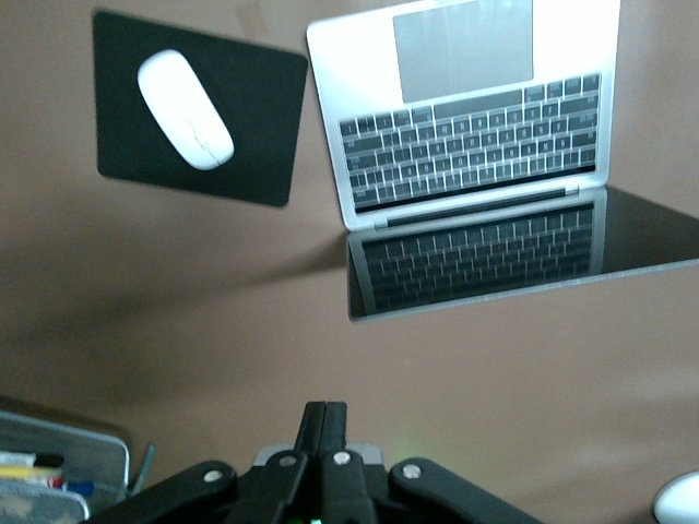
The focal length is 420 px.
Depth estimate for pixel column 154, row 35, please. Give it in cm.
40.5

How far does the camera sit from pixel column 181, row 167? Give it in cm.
45.6

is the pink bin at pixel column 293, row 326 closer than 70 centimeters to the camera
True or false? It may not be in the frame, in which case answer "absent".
absent

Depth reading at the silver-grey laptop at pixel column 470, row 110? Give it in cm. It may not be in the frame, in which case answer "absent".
43.7

